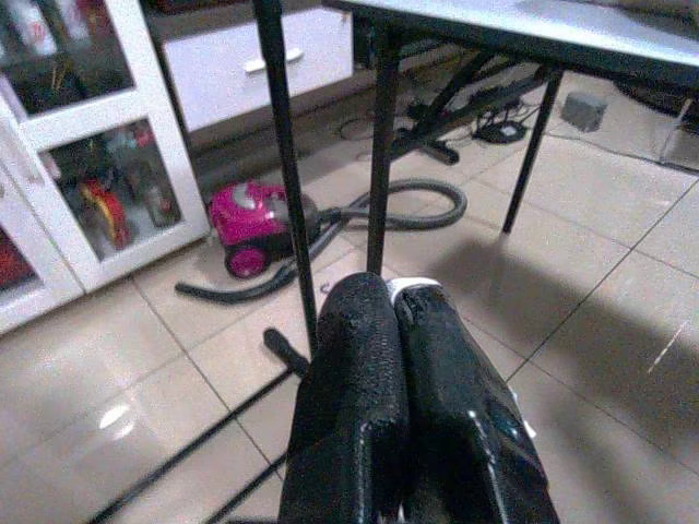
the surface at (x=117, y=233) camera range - 42.4 in
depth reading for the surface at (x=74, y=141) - 36.6 in
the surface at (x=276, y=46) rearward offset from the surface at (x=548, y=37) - 3.2 in
